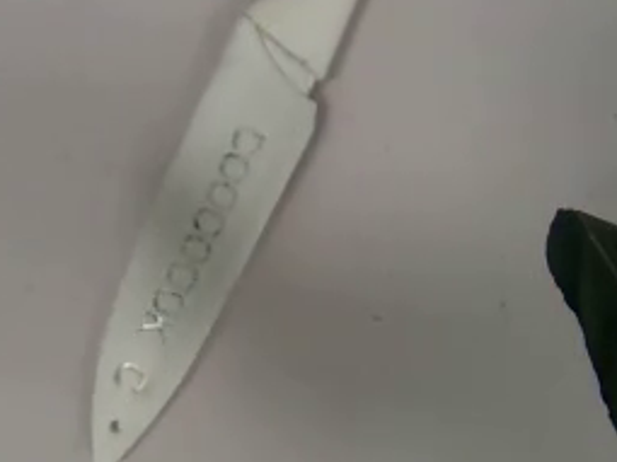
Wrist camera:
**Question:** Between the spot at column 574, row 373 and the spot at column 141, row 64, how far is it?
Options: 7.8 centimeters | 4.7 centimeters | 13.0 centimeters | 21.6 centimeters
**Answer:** 13.0 centimeters

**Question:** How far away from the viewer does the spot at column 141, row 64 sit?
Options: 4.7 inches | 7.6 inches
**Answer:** 7.6 inches

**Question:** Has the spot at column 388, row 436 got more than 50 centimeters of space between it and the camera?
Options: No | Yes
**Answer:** No

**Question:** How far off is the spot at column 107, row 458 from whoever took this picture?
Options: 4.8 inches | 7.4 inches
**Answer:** 7.4 inches

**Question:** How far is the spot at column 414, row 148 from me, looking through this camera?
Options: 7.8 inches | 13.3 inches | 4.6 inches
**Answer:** 7.8 inches

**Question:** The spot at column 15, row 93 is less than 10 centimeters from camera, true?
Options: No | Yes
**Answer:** No

